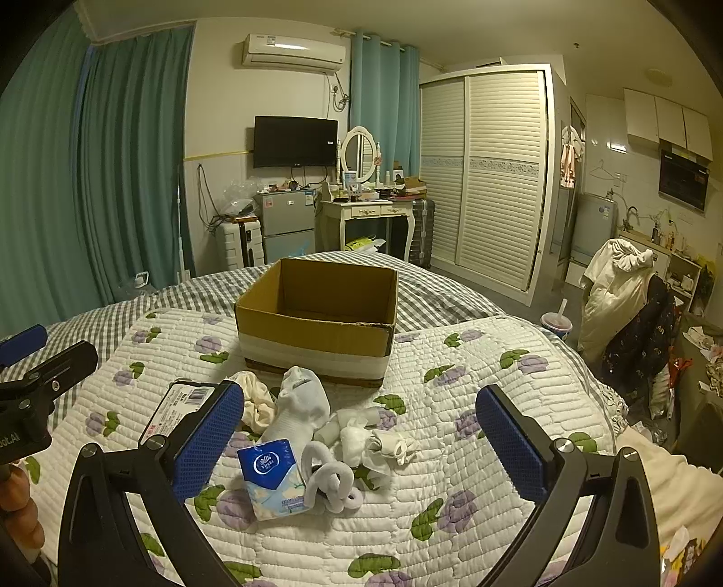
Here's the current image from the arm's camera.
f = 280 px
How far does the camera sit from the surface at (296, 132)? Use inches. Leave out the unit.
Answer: 75.2
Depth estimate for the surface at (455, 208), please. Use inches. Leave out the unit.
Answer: 97.4
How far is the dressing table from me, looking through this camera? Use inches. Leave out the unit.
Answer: 84.9
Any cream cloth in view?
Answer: yes
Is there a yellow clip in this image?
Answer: no
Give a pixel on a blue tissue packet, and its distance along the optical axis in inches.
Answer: (270, 478), 8.0 in
